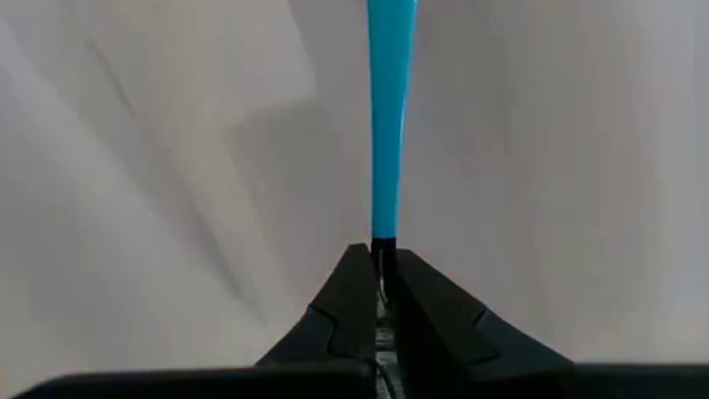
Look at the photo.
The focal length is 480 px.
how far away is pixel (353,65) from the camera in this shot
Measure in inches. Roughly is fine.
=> 5 in.
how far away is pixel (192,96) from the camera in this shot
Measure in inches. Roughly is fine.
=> The depth is 6 in.
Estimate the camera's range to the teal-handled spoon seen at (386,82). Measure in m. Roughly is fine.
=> About 0.08 m.
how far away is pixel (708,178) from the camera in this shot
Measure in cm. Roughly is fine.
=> Somewhere near 14 cm.
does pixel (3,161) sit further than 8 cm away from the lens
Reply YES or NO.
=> YES
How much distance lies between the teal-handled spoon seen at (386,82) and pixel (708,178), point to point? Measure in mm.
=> Roughly 121 mm.
